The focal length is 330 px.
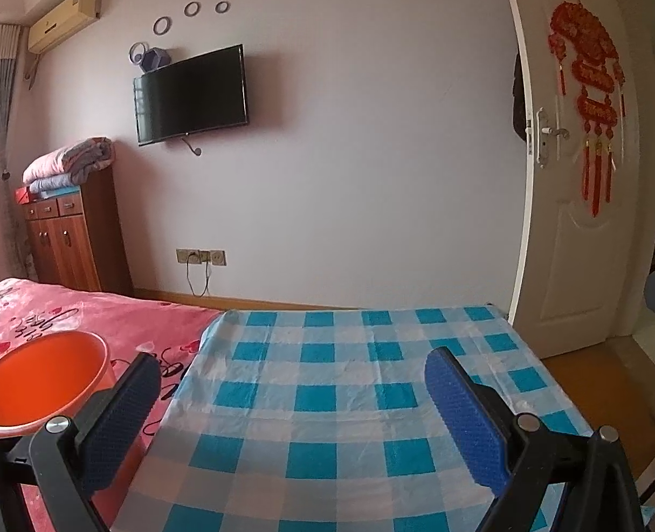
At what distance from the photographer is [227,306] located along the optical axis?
6.372ft

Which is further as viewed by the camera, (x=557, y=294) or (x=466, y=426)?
(x=557, y=294)

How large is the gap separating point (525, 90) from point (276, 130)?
1.159 metres

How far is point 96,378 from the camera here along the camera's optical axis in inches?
10.35

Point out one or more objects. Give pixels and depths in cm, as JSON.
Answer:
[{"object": "blue-and-white checked cloth", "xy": [339, 426], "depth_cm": 38.4}, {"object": "wooden cabinet", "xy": [67, 237], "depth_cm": 167.6}, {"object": "orange plastic bin", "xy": [38, 385], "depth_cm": 31.1}, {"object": "wall television", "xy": [190, 94], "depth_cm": 143.0}]

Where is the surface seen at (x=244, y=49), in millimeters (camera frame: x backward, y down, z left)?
(-1390, -1113, 397)

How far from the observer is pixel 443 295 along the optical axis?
5.505 feet

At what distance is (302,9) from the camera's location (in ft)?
4.182

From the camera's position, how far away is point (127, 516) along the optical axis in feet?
0.723

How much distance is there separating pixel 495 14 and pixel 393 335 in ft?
5.340

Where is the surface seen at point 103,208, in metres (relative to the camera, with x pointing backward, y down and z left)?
(-1.737, -0.370, 1.423)

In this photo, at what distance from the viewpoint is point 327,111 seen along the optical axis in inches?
57.23

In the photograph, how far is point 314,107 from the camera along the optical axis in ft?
4.778

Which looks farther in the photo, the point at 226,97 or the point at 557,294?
the point at 226,97

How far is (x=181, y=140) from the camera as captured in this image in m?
1.627

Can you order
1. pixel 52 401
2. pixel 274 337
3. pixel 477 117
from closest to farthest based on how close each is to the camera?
pixel 52 401
pixel 274 337
pixel 477 117

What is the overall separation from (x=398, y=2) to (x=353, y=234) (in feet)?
3.998

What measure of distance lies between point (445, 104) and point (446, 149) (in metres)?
0.216
